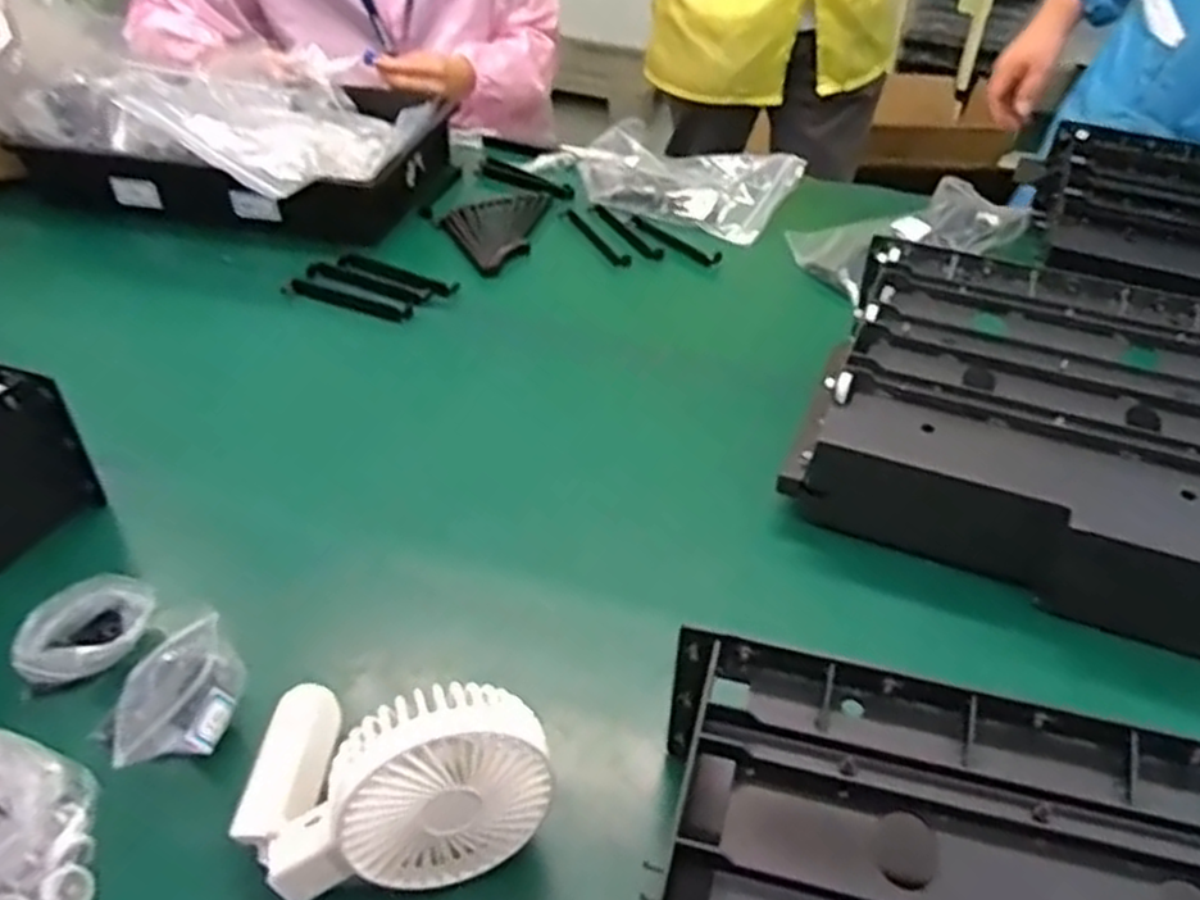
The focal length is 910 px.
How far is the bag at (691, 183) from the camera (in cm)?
113.2
